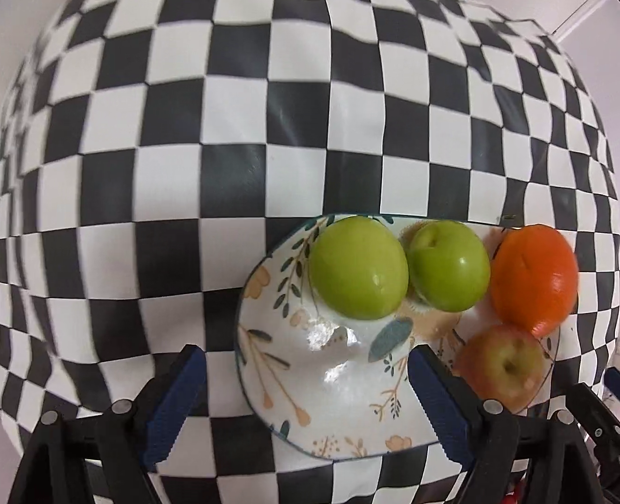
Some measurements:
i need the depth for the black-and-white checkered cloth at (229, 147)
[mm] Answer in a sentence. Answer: From the viewpoint of this photo, the black-and-white checkered cloth at (229, 147) is 153 millimeters away.
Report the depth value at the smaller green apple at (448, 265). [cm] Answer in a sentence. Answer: Seen from the camera, the smaller green apple at (448, 265) lies at a depth of 15.0 centimeters.
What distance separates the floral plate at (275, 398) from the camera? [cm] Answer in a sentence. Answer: In this image, the depth of the floral plate at (275, 398) is roughly 15.6 centimeters.
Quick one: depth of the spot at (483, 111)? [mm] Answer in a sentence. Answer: The distance between the lens and the spot at (483, 111) is 181 millimeters.
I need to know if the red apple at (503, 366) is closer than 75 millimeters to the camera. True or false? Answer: False.
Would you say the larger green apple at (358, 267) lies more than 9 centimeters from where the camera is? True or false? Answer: True.
